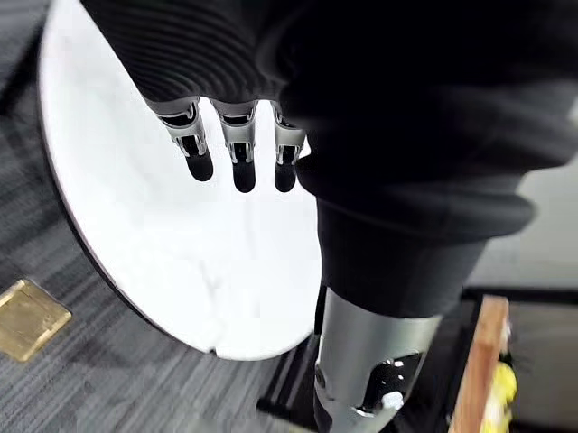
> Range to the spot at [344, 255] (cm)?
5.9 centimeters.
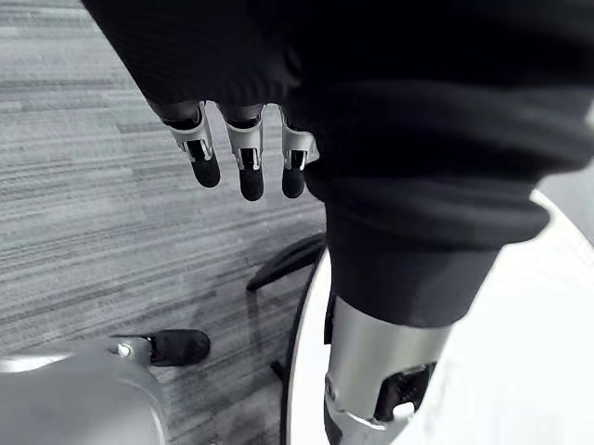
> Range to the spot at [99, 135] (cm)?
63.1 centimeters.
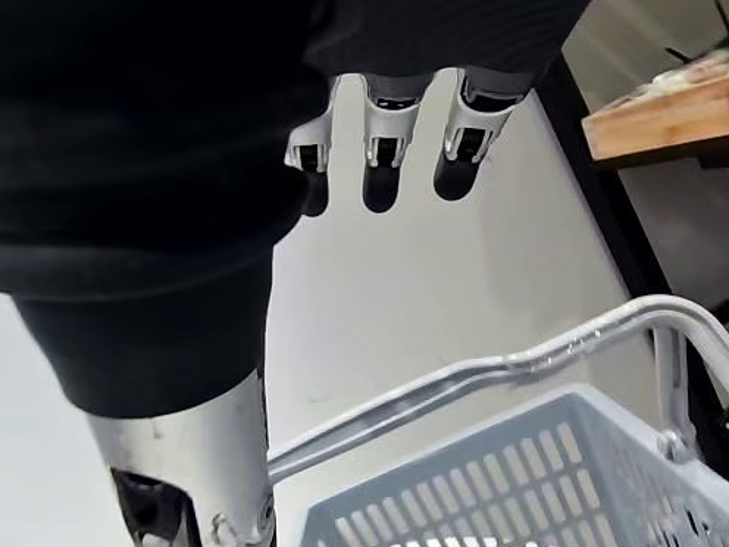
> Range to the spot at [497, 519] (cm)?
37.1 centimeters.
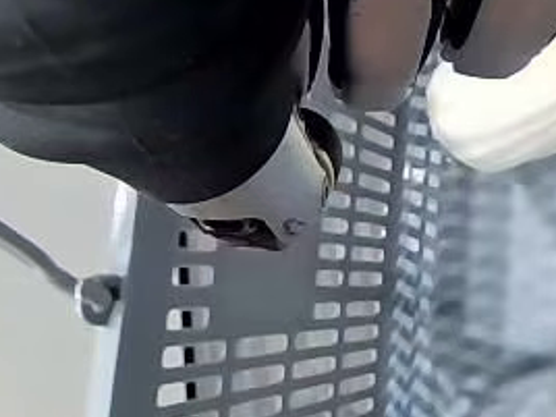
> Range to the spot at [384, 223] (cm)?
34.1 centimeters.
